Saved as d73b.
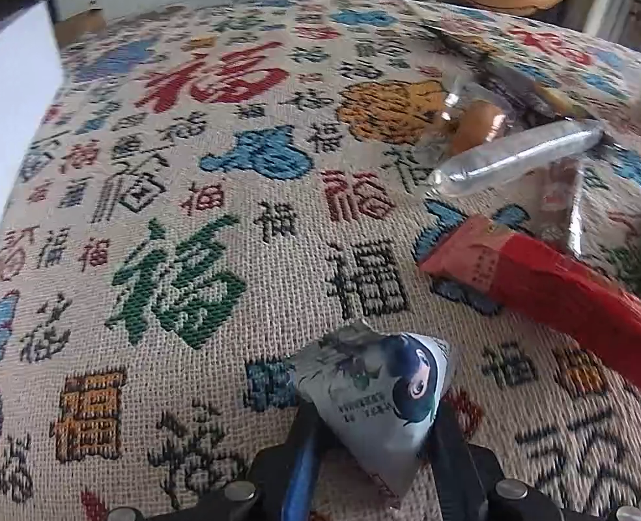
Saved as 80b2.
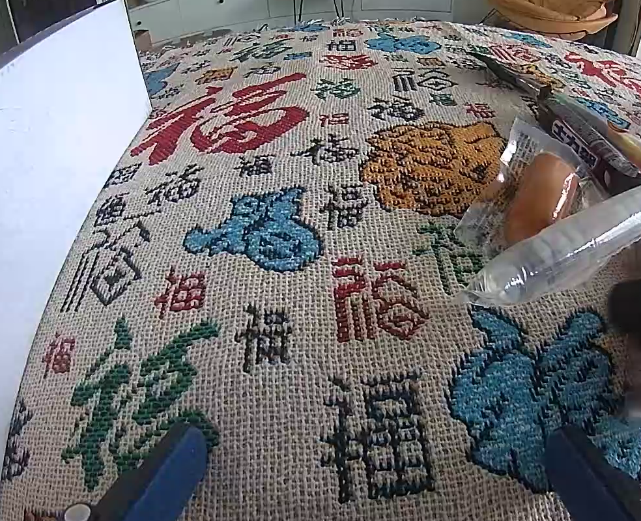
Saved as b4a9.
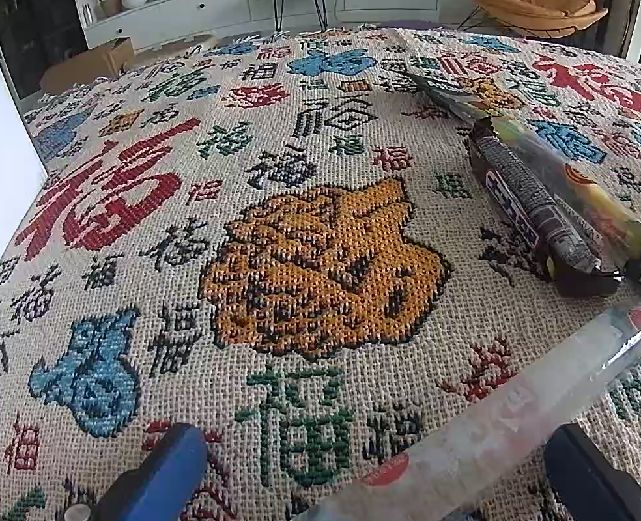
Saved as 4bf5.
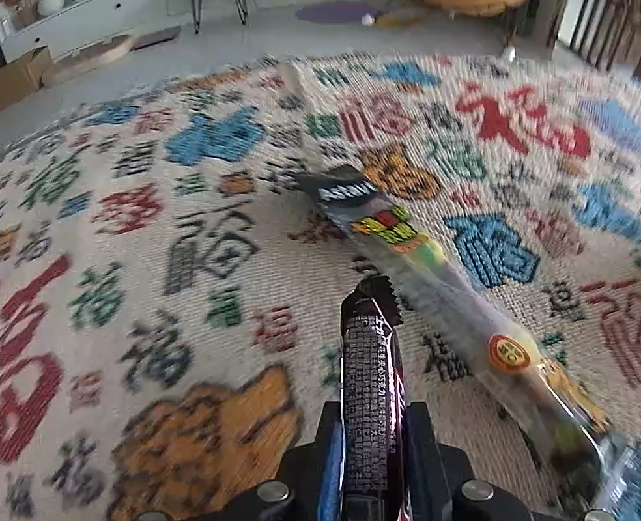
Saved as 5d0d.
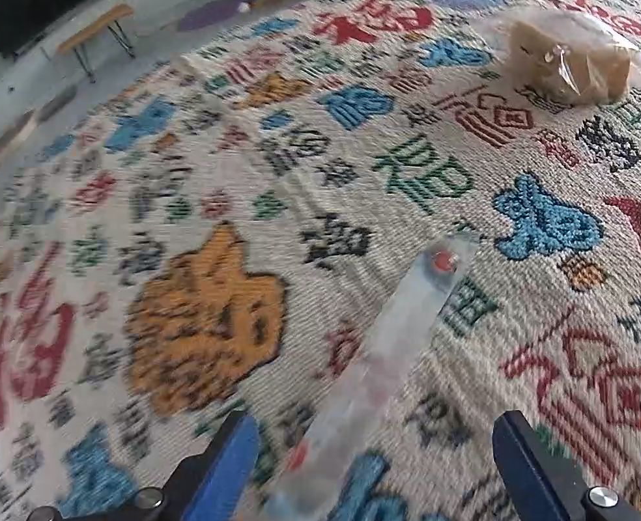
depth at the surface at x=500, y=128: 22 cm.
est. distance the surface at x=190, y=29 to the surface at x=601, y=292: 224 cm.
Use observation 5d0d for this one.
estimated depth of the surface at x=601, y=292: 15 cm.
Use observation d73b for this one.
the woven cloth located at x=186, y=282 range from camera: 16 cm.
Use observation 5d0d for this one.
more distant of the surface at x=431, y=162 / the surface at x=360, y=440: The surface at x=431, y=162.
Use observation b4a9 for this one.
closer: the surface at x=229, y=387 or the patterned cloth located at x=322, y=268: The surface at x=229, y=387.
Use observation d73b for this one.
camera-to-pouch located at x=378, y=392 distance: 10 cm.
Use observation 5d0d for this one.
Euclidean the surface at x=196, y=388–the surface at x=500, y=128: 22 cm.
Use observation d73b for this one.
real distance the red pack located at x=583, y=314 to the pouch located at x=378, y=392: 8 cm.
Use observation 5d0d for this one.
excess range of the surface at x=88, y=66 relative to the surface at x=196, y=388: 169 cm.
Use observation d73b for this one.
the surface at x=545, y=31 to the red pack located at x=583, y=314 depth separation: 31 cm.
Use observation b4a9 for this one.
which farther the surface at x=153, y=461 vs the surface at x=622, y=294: The surface at x=622, y=294.
